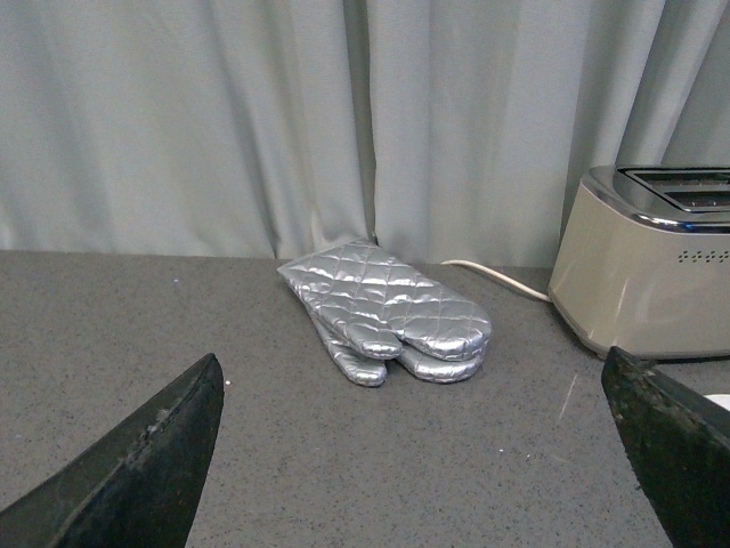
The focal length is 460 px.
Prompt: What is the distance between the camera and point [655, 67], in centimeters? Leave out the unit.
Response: 54.3

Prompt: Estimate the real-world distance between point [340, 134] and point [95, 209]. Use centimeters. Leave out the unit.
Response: 37.8

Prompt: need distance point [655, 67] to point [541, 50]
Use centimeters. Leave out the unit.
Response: 14.9

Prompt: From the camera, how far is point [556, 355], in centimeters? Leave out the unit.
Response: 52.3

